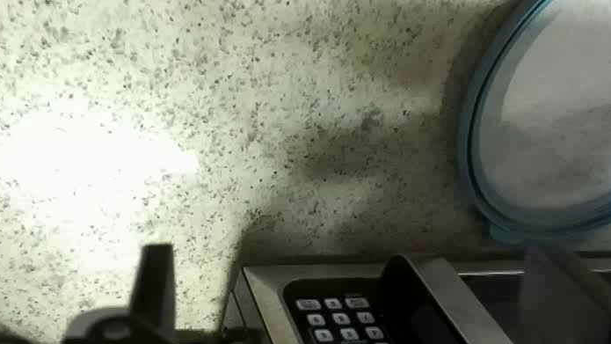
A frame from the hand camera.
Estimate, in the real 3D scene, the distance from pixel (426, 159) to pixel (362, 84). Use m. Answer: ~0.091 metres.
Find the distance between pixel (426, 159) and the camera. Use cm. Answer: ~50.8 centimetres.
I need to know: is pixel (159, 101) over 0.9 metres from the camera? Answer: No.
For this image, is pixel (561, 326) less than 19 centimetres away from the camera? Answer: Yes.
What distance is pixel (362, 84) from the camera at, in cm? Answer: ~45.4 centimetres.
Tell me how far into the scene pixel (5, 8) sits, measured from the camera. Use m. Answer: ~0.347 metres.
